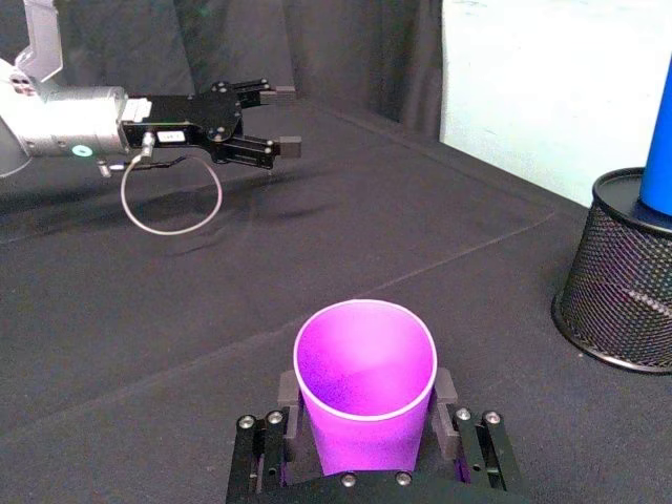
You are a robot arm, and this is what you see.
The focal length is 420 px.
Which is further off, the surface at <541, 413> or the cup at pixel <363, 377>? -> surface at <541, 413>
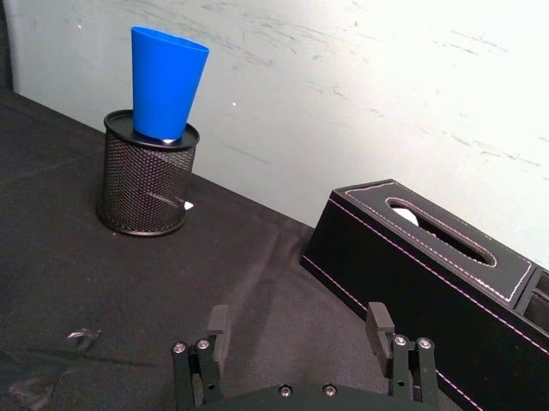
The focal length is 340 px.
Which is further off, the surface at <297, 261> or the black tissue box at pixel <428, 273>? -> surface at <297, 261>
